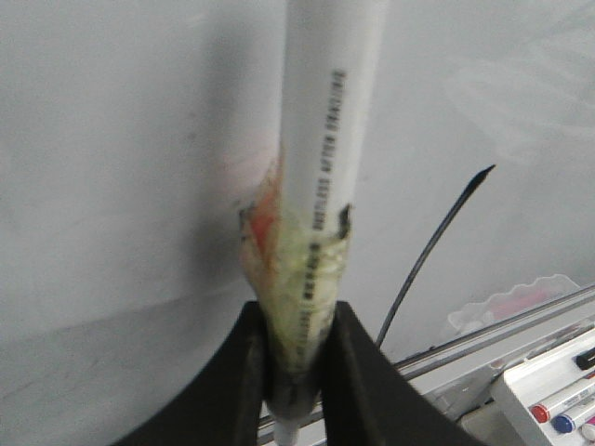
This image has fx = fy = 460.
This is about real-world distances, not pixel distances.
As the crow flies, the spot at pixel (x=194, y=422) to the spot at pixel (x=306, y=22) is 2 inches.
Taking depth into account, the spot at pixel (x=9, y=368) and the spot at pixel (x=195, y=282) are 2 inches apart.
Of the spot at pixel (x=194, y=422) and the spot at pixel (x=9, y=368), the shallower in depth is the spot at pixel (x=194, y=422).
